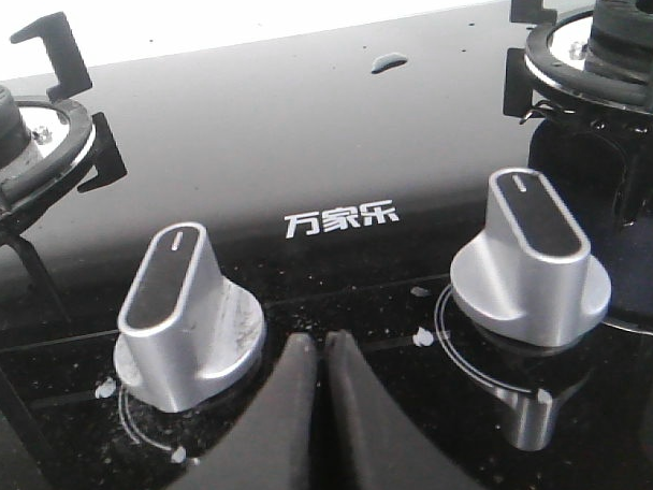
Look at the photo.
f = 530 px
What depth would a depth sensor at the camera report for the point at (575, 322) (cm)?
14.1
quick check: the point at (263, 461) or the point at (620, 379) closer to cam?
point at (263, 461)
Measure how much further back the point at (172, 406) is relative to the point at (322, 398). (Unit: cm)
3.9
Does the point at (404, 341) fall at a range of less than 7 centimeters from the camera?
no
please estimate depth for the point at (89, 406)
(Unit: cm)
16.5
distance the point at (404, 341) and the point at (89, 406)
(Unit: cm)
9.9
